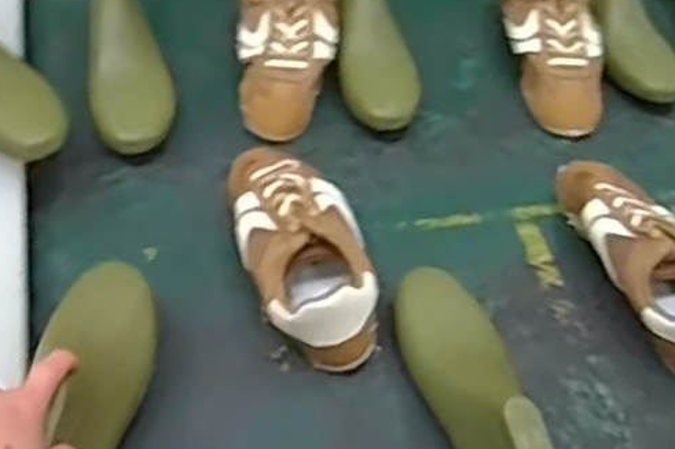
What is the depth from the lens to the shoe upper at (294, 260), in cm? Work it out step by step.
Opposite edges: (256, 146), (349, 373)
Actual size across the view ≈ 21.3 cm
Size in pixels = √((349 − 256)² + (373 − 146)²) = 245 px
Focal length ≈ 900 px
Distance = focal length × actual size / size in pixels = 900 × 21.3 / 245 = 78.2 cm
